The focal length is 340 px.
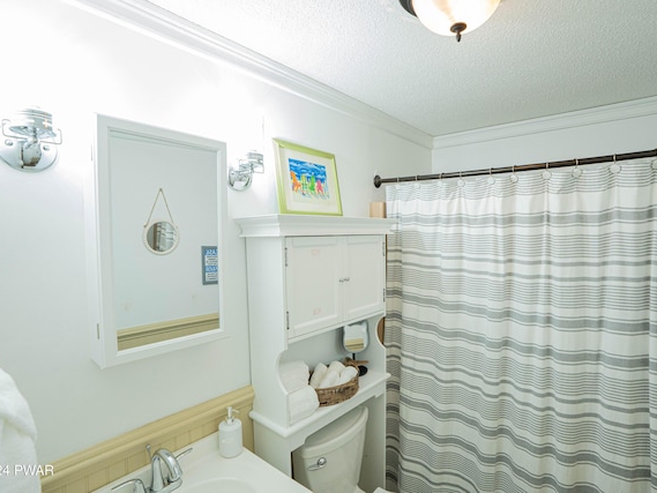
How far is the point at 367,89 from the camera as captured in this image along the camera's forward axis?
174cm

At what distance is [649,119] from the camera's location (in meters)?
1.91

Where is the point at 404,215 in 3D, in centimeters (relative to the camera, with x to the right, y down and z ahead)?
(46, -19, 203)

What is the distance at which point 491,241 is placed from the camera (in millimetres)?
1752

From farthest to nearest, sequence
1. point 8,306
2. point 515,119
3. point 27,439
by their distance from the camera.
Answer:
point 515,119 > point 8,306 > point 27,439

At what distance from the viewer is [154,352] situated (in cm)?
109

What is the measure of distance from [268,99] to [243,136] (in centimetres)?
23

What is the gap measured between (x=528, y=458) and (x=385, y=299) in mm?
1036

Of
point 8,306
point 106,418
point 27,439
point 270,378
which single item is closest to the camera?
point 27,439

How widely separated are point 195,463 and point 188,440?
9 cm

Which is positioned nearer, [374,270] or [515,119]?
[374,270]

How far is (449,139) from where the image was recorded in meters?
2.59

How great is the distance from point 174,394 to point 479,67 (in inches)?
72.1

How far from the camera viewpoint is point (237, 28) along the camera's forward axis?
1244mm

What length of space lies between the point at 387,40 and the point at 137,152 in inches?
38.3

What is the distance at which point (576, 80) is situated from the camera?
1.63m

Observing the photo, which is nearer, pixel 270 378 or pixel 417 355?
pixel 270 378

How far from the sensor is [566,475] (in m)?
1.57

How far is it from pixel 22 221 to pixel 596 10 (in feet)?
6.17

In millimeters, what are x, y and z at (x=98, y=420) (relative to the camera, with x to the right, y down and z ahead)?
(-720, 547, 1098)

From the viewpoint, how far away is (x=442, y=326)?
6.28ft

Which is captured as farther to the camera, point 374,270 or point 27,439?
point 374,270

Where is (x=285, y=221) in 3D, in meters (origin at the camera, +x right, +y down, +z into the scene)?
(-0.16, -0.10, 1.30)
